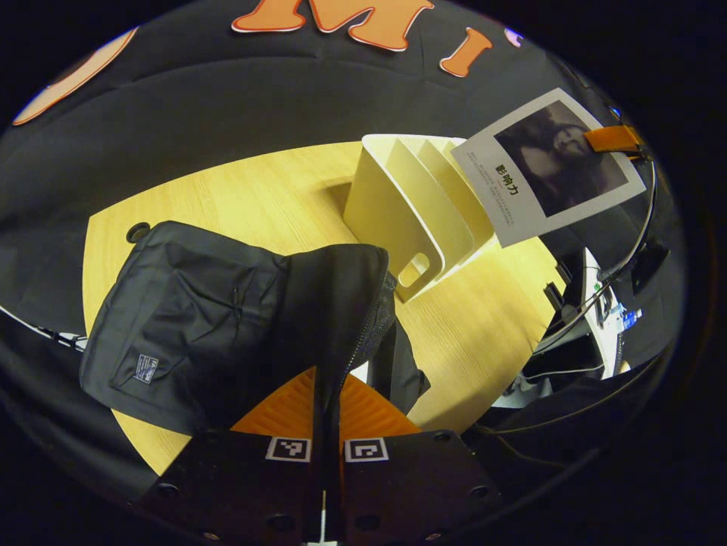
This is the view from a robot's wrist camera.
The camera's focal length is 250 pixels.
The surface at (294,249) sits 42.0 centimeters from the camera.
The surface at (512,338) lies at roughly 48.5 centimeters from the camera.
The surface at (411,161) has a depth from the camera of 39.1 centimeters.
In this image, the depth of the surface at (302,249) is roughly 42.5 centimeters.
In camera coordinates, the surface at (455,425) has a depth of 34.4 centimeters.
